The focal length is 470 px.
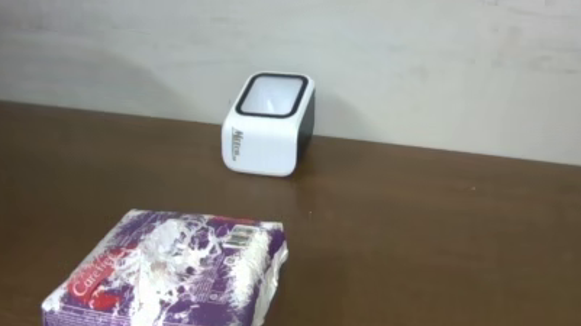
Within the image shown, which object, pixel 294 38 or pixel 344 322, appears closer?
pixel 344 322

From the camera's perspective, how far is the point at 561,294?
349mm

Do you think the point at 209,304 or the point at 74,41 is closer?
the point at 209,304

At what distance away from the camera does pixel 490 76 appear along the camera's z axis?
54.7 cm

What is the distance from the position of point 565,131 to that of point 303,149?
320 mm

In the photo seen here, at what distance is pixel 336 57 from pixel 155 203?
0.28m

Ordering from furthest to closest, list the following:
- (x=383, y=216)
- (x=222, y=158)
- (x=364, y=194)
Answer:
1. (x=222, y=158)
2. (x=364, y=194)
3. (x=383, y=216)

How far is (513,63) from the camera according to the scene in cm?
53.3

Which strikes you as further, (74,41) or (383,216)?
(74,41)

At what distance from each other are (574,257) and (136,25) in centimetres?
61.3

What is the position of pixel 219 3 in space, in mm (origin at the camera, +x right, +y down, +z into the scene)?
(-89, -204, 630)

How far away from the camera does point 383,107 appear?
0.61 meters

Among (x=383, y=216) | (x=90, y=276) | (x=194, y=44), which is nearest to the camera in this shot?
(x=90, y=276)

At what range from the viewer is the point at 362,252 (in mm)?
410

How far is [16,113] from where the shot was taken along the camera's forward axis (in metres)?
0.77

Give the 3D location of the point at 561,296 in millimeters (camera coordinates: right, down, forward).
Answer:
(215, 105, 347)

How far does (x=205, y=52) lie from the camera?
2.190 feet

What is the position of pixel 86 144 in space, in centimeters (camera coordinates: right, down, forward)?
(-27.0, -2.4, 65.5)

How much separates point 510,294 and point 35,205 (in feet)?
1.54

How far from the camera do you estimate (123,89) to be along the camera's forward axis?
2.431ft

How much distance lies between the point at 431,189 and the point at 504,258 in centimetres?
13.4

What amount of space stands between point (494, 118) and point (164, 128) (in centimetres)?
45.2

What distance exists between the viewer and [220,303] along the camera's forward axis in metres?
0.27
